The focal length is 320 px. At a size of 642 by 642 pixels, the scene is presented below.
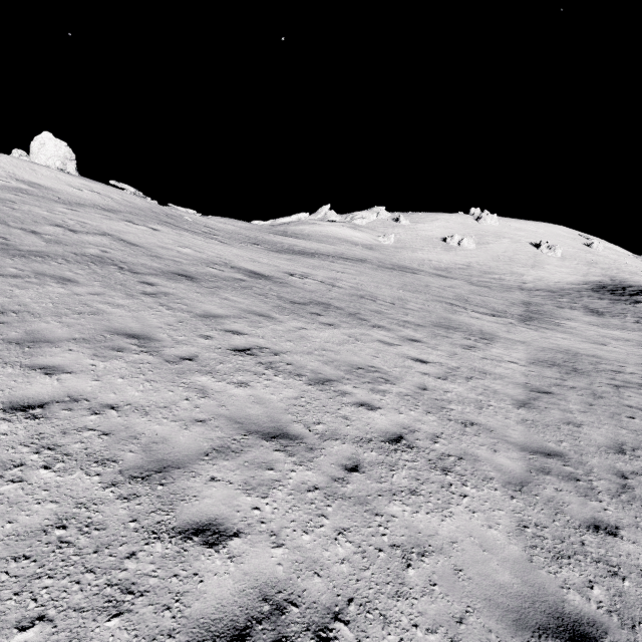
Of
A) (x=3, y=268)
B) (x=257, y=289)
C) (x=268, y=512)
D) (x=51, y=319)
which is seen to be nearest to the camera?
(x=268, y=512)

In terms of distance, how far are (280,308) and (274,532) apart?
870 centimetres

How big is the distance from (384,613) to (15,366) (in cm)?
642

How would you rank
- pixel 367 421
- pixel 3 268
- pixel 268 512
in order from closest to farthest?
pixel 268 512
pixel 367 421
pixel 3 268

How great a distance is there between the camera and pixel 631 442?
8.00 meters

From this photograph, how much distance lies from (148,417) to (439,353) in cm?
953

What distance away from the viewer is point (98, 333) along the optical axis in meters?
6.99

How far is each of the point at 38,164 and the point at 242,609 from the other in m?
39.0

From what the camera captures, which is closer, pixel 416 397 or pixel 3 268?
pixel 416 397

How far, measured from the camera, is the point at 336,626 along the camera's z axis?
297cm

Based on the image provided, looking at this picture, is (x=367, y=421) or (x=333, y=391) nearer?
(x=367, y=421)

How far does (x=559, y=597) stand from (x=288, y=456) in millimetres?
3672

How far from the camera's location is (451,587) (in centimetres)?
358

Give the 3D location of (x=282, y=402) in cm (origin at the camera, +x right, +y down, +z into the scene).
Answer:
(-76, 161, 631)

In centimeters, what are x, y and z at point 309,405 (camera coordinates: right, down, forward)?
(-23, 170, 644)

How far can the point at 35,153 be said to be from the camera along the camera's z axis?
28375 mm

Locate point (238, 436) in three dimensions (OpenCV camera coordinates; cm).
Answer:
(-132, 184, 510)

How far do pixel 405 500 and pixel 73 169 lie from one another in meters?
38.5

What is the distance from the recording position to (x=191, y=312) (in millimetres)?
9414

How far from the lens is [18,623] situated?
2486 millimetres

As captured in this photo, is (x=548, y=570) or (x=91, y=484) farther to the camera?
(x=548, y=570)

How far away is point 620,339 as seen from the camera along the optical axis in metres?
21.8

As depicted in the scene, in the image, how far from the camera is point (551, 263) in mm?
77562
